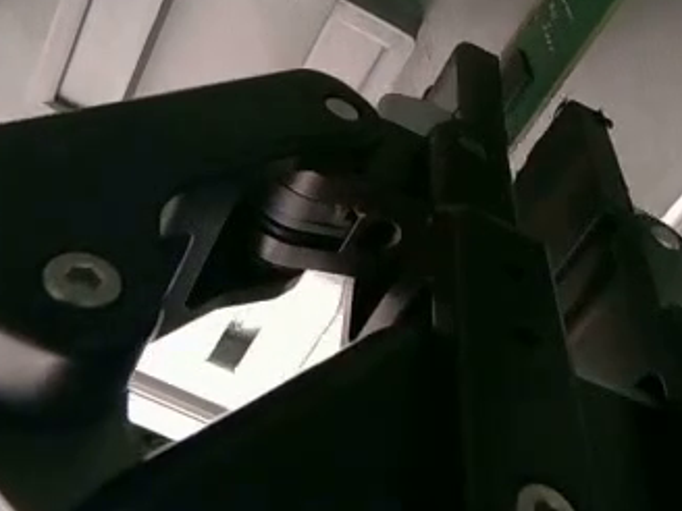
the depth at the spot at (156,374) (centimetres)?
Approximately 25.4 centimetres.

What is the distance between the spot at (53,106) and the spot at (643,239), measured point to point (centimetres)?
It comes to 12.9 centimetres.

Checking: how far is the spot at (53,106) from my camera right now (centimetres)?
I'd estimate 18.5 centimetres.

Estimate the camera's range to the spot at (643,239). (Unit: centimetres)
Somewhere near 11.7 centimetres.

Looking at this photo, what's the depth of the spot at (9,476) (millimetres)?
The camera is 70 millimetres from the spot at (9,476).

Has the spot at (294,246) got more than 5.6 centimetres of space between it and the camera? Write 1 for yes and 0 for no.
1

